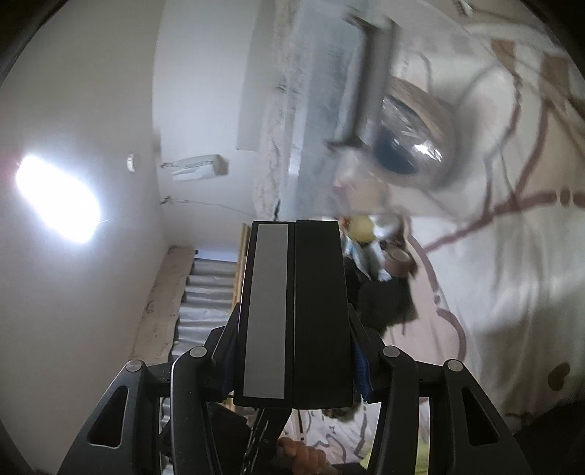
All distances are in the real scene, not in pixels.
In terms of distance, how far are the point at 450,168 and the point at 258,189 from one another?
966 millimetres

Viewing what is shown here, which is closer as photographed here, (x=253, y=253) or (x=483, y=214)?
(x=253, y=253)

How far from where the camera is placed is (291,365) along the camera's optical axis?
7.8 cm

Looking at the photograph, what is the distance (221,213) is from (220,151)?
453 millimetres

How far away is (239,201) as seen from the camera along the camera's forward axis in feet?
4.834

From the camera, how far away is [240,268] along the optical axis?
1.300 metres

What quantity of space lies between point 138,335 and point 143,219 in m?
0.724

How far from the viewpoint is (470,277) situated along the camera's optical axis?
177 mm

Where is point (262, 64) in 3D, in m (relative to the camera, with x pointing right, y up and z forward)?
(-0.171, 1.003, 0.888)

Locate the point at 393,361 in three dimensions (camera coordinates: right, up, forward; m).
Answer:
(0.034, -0.038, 0.066)

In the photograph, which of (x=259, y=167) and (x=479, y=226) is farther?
(x=259, y=167)

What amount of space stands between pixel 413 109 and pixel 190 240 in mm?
1752

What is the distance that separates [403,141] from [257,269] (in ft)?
0.768

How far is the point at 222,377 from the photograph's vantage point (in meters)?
0.066

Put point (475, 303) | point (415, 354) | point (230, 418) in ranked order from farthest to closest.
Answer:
point (415, 354), point (230, 418), point (475, 303)

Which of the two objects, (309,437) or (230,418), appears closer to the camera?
(230,418)

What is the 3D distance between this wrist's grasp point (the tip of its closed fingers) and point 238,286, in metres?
1.119

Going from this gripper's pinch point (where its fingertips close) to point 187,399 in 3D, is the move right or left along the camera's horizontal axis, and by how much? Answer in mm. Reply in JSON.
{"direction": "left", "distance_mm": 31}

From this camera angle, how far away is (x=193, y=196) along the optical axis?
1404 mm

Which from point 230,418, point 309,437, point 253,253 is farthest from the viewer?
point 309,437

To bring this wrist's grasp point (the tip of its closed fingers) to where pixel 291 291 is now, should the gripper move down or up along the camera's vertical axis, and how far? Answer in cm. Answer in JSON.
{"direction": "up", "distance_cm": 1.9}

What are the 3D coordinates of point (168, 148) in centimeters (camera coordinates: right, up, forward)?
(-79.0, 65.0, 114.5)

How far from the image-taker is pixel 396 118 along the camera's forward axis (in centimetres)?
21.8

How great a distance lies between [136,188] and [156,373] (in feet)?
4.483

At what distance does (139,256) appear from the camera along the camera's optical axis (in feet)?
3.846

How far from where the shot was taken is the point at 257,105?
105.6cm

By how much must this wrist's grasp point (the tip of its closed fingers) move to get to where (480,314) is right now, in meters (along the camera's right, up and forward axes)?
(0.176, -0.023, 0.026)
